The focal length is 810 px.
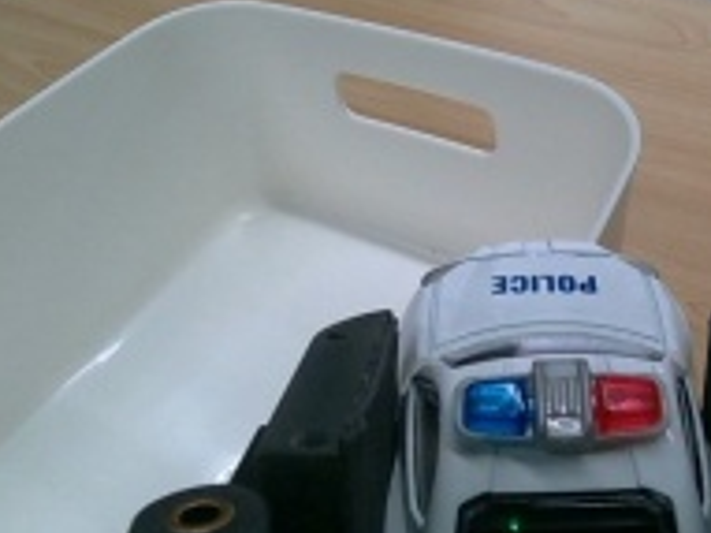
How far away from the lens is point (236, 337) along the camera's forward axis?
33.0 cm

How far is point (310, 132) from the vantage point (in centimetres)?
34.5

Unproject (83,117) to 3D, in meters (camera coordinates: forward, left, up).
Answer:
(0.314, 0.095, 0.053)

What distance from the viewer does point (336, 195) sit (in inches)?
14.15

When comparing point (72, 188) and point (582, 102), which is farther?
point (72, 188)

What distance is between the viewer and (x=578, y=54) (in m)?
0.42

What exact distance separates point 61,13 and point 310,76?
30.4 centimetres

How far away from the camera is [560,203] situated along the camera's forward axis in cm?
28.2

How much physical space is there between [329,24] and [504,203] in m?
0.09

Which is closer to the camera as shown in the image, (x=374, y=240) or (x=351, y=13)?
(x=374, y=240)

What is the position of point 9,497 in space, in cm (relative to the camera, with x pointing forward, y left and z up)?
(30.0, 12.0, -8.2)

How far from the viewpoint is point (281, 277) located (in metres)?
0.35

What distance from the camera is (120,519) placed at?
0.930 feet

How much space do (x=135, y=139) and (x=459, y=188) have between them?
12.6 cm

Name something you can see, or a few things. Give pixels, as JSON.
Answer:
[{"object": "toy police car", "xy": [552, 501]}]

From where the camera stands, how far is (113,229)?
334 mm

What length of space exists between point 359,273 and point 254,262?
1.87 inches

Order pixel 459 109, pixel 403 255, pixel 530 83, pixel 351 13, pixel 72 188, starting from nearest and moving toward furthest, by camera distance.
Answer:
1. pixel 530 83
2. pixel 72 188
3. pixel 403 255
4. pixel 459 109
5. pixel 351 13
